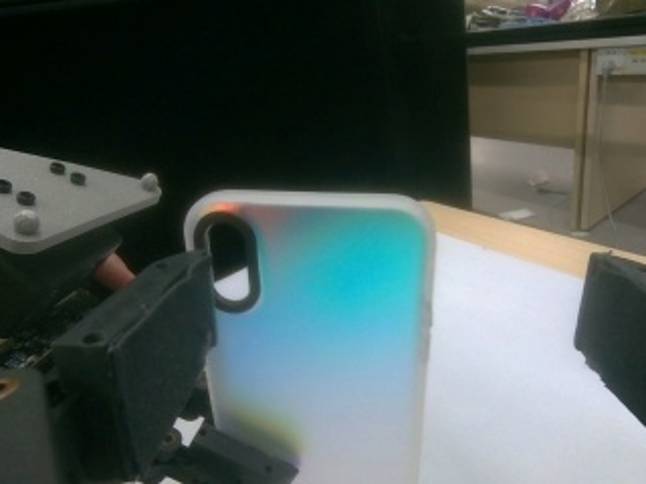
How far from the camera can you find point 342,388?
0.14 meters

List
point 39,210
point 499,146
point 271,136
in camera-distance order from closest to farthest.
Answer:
point 39,210
point 271,136
point 499,146

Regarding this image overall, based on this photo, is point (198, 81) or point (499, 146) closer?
point (198, 81)

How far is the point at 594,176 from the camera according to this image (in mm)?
1550

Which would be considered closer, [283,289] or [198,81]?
[283,289]

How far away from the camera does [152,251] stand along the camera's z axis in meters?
1.19

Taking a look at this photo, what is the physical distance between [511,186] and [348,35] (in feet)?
4.02

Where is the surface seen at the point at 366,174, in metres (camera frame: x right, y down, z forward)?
(0.157, -0.240, 1.553)

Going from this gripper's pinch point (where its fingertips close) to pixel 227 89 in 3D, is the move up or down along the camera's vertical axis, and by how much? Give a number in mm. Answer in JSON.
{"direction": "up", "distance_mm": 424}

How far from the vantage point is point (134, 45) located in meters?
1.07

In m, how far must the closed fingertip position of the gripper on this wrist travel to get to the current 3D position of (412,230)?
0.01

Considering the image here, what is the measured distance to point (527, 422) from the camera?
10.24 inches

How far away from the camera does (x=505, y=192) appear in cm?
210.8

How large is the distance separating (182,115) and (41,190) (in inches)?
43.90

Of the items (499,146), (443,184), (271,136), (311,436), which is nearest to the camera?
(311,436)

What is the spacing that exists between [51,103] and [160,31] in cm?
30.7

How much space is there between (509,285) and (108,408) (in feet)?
1.24

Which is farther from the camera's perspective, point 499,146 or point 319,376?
point 499,146

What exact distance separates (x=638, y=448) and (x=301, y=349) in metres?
0.22

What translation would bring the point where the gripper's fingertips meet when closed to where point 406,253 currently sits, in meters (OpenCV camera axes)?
(0.006, -0.004, 0.010)

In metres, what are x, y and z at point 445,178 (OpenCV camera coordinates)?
(0.417, -0.217, 1.469)

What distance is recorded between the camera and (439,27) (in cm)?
124.5

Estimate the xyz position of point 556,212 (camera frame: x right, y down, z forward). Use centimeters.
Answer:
(100.8, -12.7, 182.0)

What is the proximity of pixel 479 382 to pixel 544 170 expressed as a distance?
2267mm

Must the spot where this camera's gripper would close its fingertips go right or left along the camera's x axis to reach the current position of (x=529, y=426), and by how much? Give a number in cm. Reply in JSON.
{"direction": "right", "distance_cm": 10.9}

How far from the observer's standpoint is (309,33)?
1.32 meters

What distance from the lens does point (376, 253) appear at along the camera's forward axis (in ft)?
0.40
